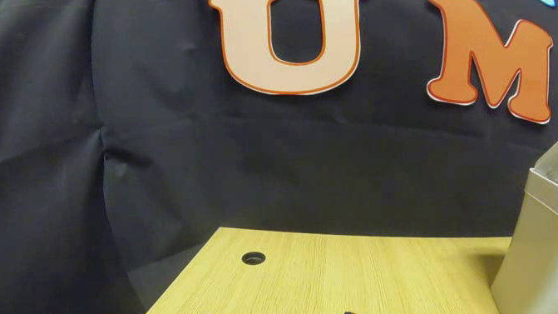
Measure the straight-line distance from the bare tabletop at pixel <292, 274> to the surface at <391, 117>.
Taking depth into account, the bare tabletop at pixel <292, 274> and the surface at <391, 117> are 437mm apart.
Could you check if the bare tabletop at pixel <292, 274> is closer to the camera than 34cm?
No
